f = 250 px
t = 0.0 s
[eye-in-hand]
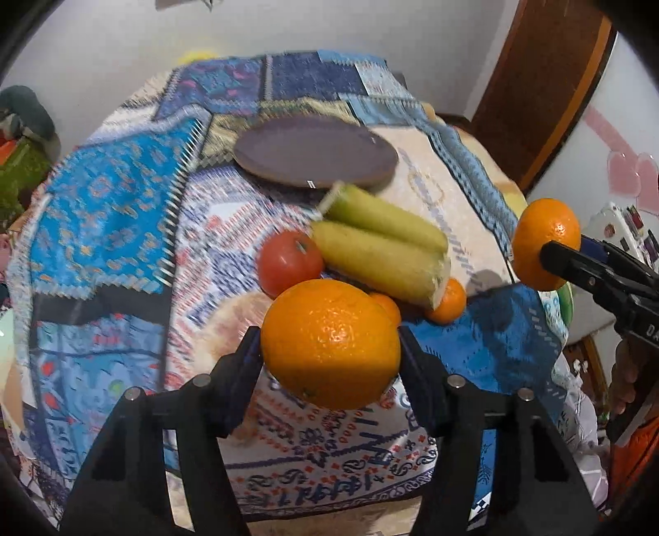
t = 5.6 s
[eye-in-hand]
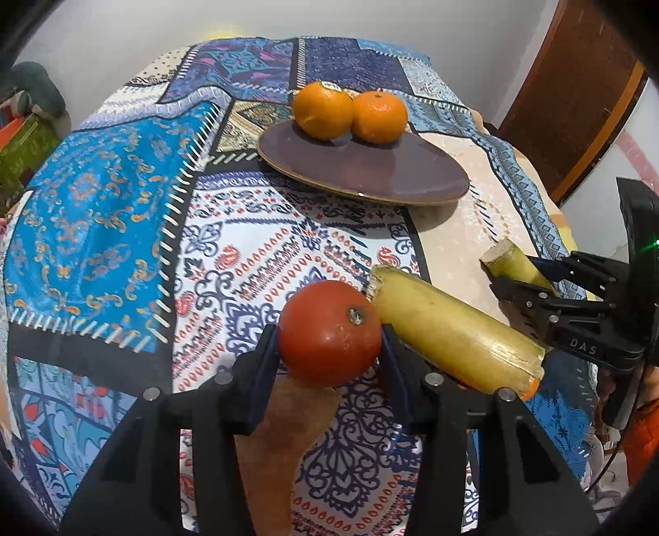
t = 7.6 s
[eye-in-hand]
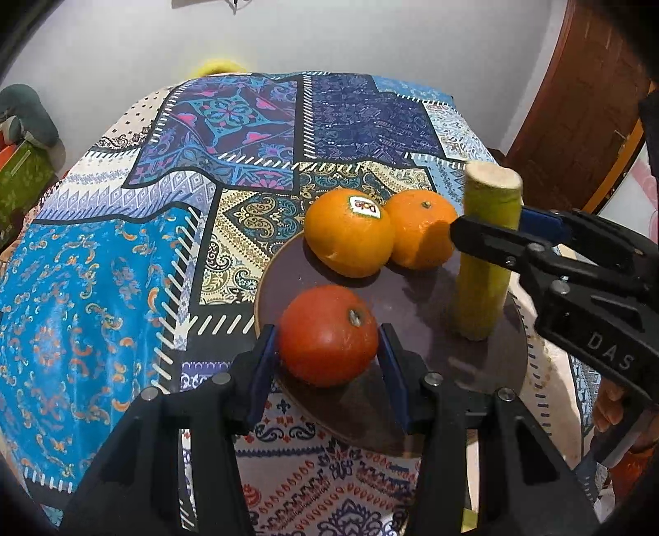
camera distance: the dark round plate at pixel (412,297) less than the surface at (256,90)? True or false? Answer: True
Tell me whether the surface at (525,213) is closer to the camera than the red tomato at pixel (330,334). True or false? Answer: False
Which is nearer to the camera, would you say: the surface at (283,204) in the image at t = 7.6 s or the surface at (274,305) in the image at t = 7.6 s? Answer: The surface at (274,305) in the image at t = 7.6 s
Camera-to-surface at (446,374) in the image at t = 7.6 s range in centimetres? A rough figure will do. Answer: 14 cm
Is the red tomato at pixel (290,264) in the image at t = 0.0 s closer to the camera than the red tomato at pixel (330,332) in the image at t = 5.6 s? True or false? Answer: False
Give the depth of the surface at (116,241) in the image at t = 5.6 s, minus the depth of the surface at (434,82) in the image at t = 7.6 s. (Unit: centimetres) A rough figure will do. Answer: -93 cm
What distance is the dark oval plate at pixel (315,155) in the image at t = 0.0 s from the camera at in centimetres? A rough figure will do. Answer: 29 cm
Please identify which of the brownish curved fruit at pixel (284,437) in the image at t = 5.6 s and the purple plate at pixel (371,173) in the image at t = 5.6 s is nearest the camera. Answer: The brownish curved fruit
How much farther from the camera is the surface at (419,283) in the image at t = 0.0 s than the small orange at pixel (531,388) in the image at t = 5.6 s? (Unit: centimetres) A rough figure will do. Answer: 7 cm
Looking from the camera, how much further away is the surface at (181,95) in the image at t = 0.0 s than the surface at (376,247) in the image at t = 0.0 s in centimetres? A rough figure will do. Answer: 14 cm
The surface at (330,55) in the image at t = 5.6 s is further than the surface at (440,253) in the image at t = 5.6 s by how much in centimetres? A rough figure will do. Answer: 19 cm
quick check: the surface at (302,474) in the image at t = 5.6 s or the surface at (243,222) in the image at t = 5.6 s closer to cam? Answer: The surface at (302,474) in the image at t = 5.6 s
